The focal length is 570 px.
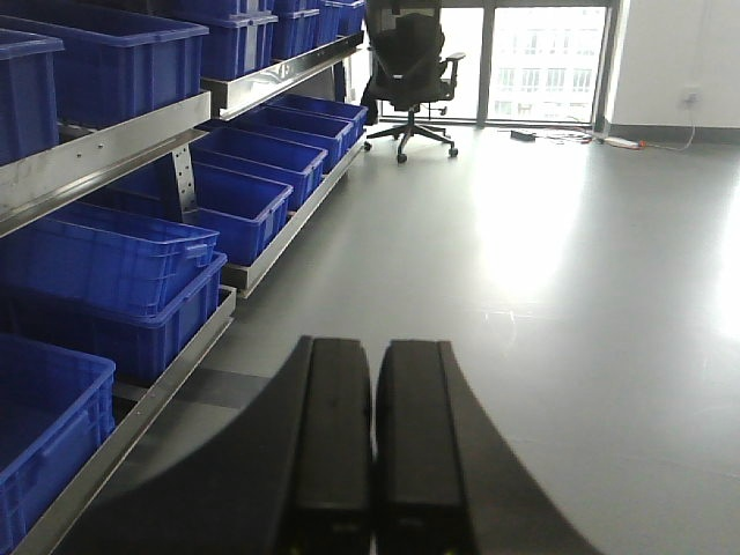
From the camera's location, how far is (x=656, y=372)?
159.5 centimetres

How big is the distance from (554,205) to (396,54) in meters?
1.309

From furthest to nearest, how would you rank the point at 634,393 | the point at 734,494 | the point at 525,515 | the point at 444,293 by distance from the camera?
the point at 444,293 → the point at 634,393 → the point at 734,494 → the point at 525,515

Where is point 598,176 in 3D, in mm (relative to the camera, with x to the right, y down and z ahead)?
(1327, -414, 3142)

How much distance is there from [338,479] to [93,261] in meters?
1.269

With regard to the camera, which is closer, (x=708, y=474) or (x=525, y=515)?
(x=525, y=515)

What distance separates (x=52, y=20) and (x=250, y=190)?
81.8cm

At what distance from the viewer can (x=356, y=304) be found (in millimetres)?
1959

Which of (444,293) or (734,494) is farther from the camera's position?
(444,293)

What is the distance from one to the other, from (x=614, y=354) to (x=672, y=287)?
20.83 inches

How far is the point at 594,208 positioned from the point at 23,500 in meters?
2.527

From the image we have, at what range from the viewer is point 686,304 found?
6.274 feet

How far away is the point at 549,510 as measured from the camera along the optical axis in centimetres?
7.4

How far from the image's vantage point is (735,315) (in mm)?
1851

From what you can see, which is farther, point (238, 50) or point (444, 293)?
point (444, 293)

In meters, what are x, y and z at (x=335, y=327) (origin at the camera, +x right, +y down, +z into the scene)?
(-0.061, 0.242, 1.832)

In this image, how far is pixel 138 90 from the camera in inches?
44.16

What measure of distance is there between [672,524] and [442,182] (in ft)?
7.138

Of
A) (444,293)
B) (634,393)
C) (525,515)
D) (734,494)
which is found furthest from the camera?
(444,293)

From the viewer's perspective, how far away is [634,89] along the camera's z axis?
3739 mm

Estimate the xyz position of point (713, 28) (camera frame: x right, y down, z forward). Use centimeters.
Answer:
(219.6, -137.0, 352.2)

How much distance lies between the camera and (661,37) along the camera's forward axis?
3606mm

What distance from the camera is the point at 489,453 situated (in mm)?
85
